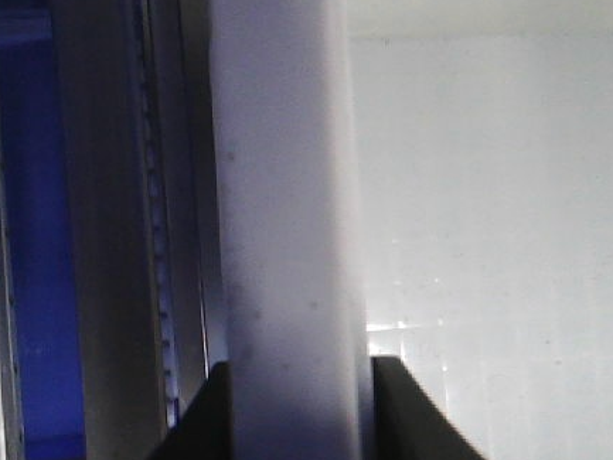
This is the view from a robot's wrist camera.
the point at (541, 112) depth from viewpoint (cm) ... 31
nearer to lens (the point at (364, 455) / the point at (589, 323)) ... point at (364, 455)
the white wall at (494, 194) range from camera (cm) ... 30
the metal rail at (113, 238) camera distance (cm) ... 31
